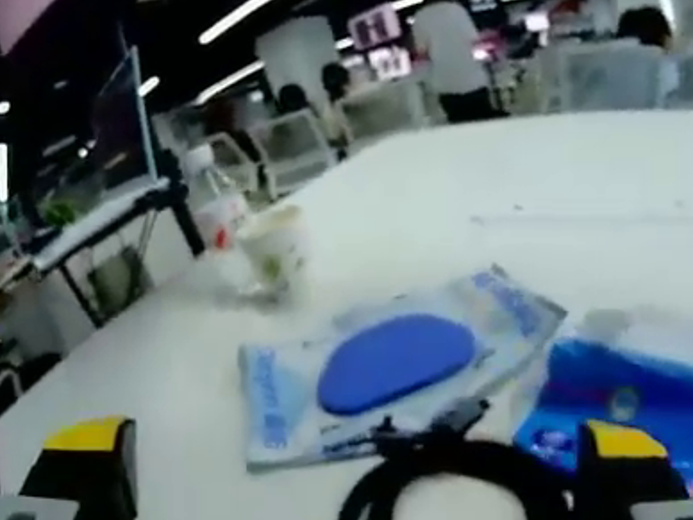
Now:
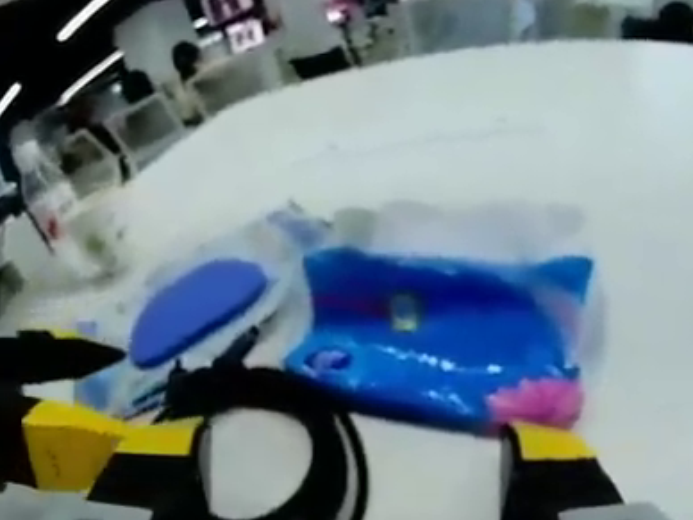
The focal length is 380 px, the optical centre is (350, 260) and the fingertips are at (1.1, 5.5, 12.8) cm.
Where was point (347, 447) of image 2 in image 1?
out of view
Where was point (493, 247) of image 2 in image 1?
out of view
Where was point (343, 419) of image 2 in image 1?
[561, 498]
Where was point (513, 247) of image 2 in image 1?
out of view
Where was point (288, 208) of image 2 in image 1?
[492, 271]
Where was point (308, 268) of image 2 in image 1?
[553, 355]
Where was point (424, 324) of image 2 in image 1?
[638, 417]
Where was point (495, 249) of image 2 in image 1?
out of view
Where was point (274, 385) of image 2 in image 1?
[494, 457]
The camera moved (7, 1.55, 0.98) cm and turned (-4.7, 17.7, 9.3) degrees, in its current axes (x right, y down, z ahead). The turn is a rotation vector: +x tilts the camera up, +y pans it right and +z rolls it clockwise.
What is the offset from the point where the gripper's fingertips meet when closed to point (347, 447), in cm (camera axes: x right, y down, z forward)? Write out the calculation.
Same point in image 1: out of view, so can't triangulate
Depth ~ 14.5 cm
Right of the camera ~ -0.1 cm
Down from the camera ~ 7.8 cm
From the fingertips = (right, down, depth) - fingertips = (-0.1, 7.8, 14.5) - (1.1, 5.5, 12.8) = (-1.2, 2.3, 1.7) cm
Between the fingers? no
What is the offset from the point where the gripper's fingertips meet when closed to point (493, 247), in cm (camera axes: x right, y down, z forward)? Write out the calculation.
Same point in image 1: out of view, so can't triangulate
Depth ~ 15.8 cm
Right of the camera ~ 6.3 cm
Down from the camera ~ -0.6 cm
From the fingertips = (right, down, depth) - fingertips = (6.3, -0.6, 15.8) - (1.1, 5.5, 12.8) = (5.2, -6.1, 3.0) cm
Between the fingers? no
